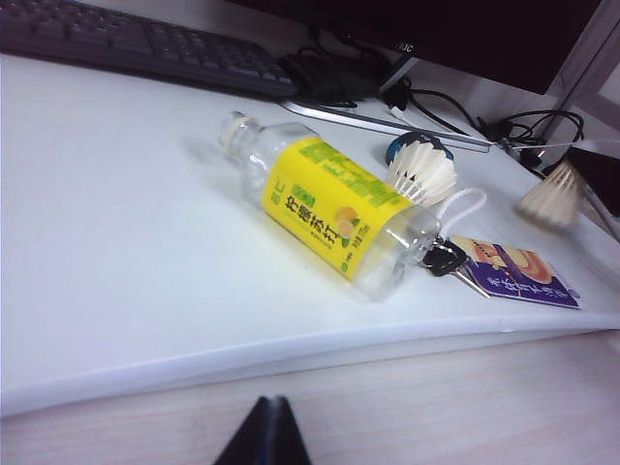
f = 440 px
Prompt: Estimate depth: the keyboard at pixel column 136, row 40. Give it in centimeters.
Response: 41.5cm or so.

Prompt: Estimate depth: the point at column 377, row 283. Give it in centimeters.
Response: 27.1cm or so.

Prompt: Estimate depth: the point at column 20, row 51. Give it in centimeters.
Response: 36.1cm or so.

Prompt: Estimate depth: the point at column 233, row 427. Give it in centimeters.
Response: 24.0cm or so.

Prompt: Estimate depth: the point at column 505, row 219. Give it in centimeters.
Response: 46.2cm or so.

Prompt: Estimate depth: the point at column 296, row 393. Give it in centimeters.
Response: 27.2cm or so.

